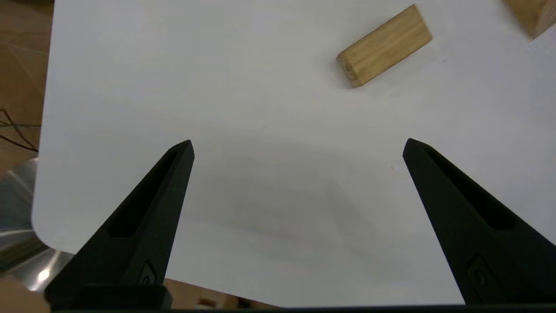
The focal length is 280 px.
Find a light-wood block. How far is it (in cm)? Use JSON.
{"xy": [396, 39], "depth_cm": 20.0}
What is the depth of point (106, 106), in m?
0.246
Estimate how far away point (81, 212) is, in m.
0.264
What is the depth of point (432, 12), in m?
0.224
